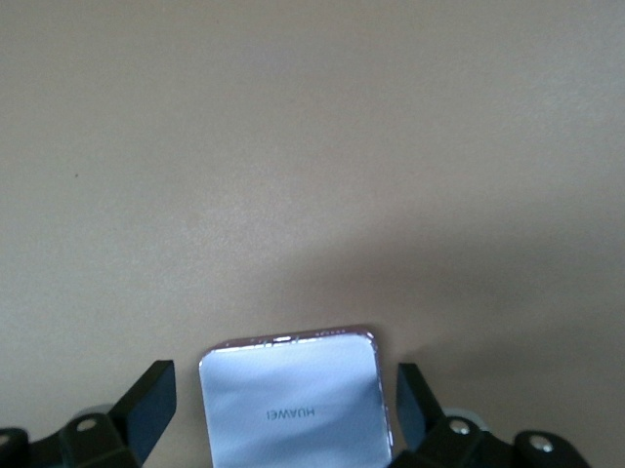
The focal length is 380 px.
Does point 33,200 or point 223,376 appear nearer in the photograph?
point 223,376

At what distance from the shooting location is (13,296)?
0.18 meters

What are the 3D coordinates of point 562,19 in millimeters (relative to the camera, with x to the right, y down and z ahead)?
(110, -96, 166)

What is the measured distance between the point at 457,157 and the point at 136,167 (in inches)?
5.87

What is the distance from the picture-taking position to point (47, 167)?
0.600ft

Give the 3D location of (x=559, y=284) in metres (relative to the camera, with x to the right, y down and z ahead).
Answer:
(0.106, 0.021, 0.162)

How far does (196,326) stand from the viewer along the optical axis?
174 mm

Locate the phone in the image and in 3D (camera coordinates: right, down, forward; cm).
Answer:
(292,395), at (-0.9, 6.5, 15.2)

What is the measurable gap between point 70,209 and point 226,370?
0.359 feet

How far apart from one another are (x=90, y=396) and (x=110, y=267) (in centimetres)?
6.1

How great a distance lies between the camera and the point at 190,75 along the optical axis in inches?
7.05

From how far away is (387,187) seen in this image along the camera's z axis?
170 millimetres

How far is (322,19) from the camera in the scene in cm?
17.5

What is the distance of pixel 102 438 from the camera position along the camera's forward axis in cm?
10.1

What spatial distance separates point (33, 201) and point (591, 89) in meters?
0.26

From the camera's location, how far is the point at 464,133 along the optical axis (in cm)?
16.8

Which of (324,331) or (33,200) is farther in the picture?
(33,200)
